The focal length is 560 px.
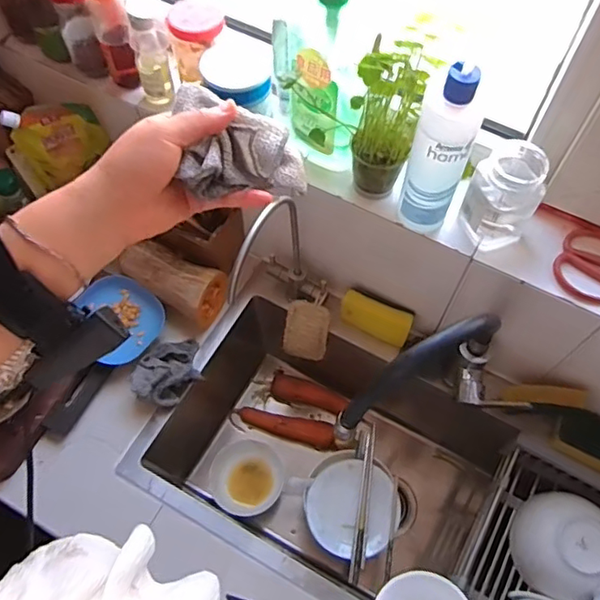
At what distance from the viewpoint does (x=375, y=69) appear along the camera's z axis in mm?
608

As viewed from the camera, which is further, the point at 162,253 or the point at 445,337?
the point at 162,253

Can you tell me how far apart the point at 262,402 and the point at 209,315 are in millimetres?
282

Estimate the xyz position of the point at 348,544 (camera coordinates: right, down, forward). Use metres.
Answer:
(0.079, 0.399, 0.899)

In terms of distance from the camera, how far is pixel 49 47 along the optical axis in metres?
0.80

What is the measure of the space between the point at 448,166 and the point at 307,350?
39.6 centimetres

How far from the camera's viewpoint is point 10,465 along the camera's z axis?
0.81 metres

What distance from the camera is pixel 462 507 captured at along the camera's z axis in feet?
3.71

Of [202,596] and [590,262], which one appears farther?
[590,262]

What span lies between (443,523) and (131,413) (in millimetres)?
699

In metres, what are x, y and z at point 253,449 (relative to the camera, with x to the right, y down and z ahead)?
(-0.085, 0.274, 1.016)

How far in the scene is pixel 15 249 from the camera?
35.4 cm

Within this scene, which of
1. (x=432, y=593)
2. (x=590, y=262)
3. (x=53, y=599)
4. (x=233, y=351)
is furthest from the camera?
(x=233, y=351)

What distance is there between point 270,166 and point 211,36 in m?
0.39

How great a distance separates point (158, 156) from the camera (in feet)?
1.23

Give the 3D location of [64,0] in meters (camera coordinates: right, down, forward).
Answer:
(-0.296, -0.378, 0.719)

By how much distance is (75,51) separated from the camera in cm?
79.5

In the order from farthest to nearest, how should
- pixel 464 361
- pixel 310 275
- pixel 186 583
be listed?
pixel 310 275 > pixel 464 361 > pixel 186 583

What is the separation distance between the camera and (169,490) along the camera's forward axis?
79.6cm

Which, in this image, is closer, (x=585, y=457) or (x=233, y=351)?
(x=585, y=457)

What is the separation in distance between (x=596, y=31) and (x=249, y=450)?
32.10 inches

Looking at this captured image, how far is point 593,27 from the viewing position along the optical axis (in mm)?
514

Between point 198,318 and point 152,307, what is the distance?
7.9 cm
